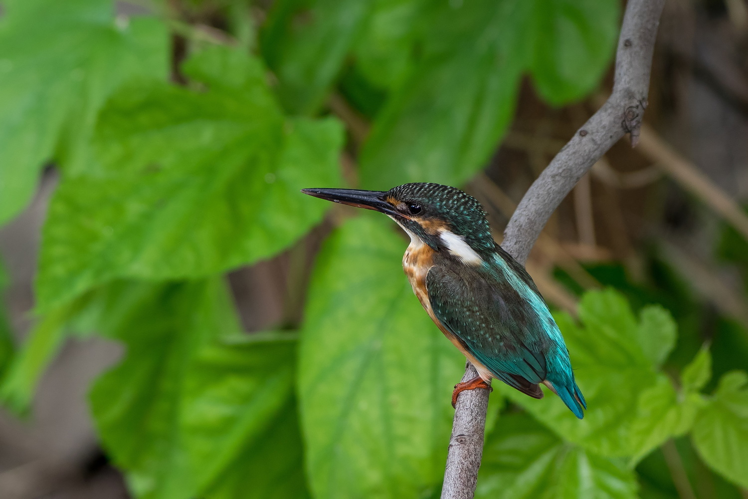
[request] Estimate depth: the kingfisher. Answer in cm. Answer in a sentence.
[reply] The kingfisher sits about 35.9 centimetres away.
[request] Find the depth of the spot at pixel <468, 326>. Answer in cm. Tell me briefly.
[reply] Looks like 35.8 centimetres.
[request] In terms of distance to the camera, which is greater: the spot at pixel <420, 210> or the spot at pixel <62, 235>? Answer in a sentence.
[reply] I'd go with the spot at pixel <62, 235>.
